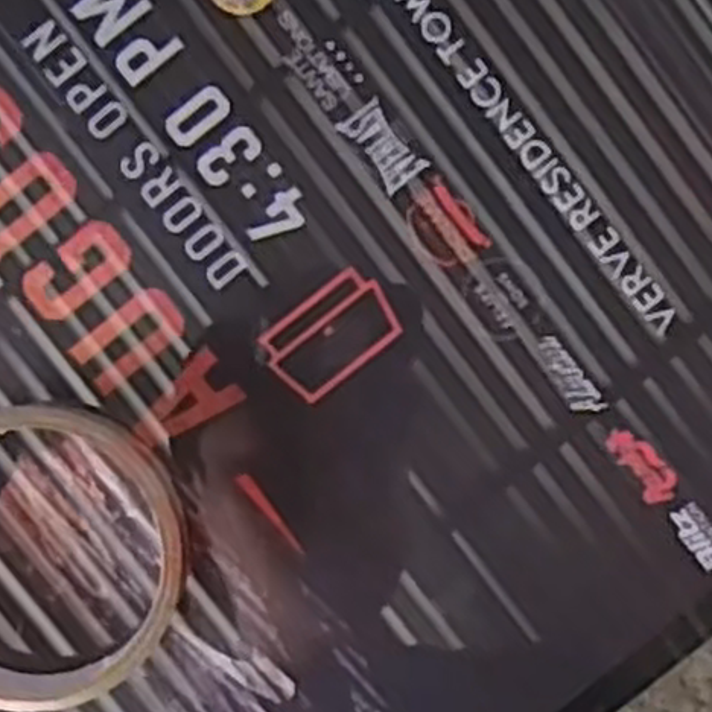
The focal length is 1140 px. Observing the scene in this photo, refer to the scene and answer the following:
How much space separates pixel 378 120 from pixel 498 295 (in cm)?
6.3

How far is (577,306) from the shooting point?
344 millimetres

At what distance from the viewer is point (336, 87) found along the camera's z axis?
342 millimetres

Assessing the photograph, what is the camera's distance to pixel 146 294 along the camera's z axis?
1.123 ft

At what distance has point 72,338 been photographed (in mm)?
342

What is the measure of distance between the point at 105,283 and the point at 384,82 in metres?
0.102

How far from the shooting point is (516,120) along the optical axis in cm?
34.4

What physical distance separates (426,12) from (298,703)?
21.0 cm

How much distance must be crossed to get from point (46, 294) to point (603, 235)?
168 mm

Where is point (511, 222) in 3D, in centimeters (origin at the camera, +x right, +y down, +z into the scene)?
(4.6, -3.9, 34.2)

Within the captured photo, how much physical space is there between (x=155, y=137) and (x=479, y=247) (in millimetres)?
102

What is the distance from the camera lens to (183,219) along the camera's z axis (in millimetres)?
341

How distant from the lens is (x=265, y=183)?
1.125 ft

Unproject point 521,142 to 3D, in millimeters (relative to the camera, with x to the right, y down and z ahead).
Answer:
(49, -63, 345)

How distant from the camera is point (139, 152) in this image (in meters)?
0.340

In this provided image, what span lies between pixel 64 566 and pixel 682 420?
0.190 metres

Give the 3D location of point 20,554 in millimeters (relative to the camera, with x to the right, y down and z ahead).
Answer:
(-102, 60, 340)

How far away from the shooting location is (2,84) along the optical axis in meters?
0.342
